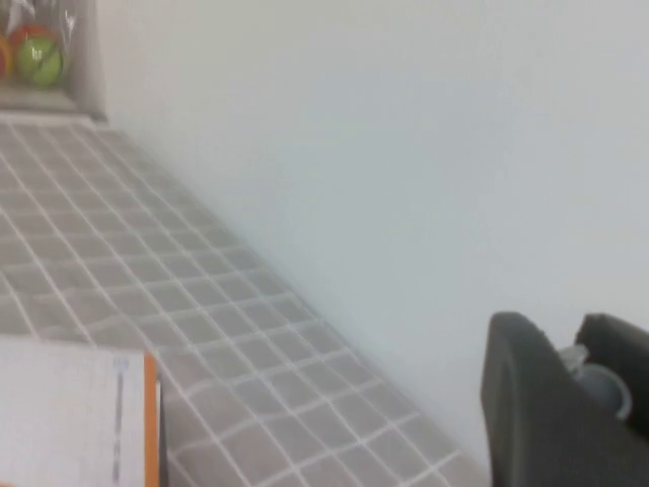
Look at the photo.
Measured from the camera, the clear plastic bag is 97.0 centimetres away.
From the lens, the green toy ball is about 97.7 centimetres away.
